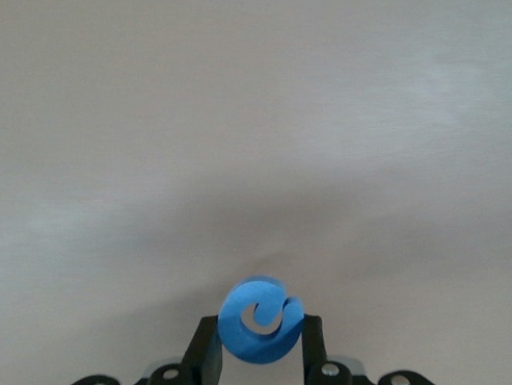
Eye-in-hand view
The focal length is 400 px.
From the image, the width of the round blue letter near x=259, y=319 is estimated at 0.031 m.
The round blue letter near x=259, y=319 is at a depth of 0.152 m.
